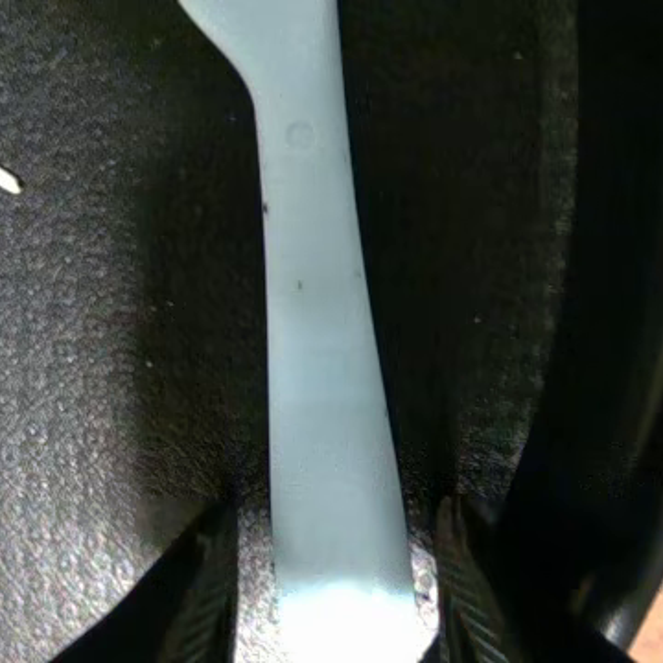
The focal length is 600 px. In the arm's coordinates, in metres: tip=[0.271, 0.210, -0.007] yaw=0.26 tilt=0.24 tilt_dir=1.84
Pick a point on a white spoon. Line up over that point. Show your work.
White spoon: at (339, 535)
Going straight down, the gripper lands at: (335, 543)
Gap right in the picture ≈ 0.001 m
Gap up in the picture ≈ 0.002 m
Picture right, in the arm's axes = (cos(yaw), sin(yaw)) = (cos(0.26), sin(0.26)) = (0.966, 0.257)
Picture up, in the arm's axes = (-sin(yaw), cos(yaw)) = (-0.257, 0.966)
Move = gap right × picture right + gap up × picture up = 0.001 × (0.966, 0.257) + 0.002 × (-0.257, 0.966) = (0.000, 0.002) m
Goal = tip + move = (0.271, 0.210) + (0.000, 0.002) = (0.271, 0.212) m
Distance to move = √(0.000² + 0.002²) = 0.002 m
Lined up to begin with (within 0.02 m)? 0.002 < 0.02, so yes
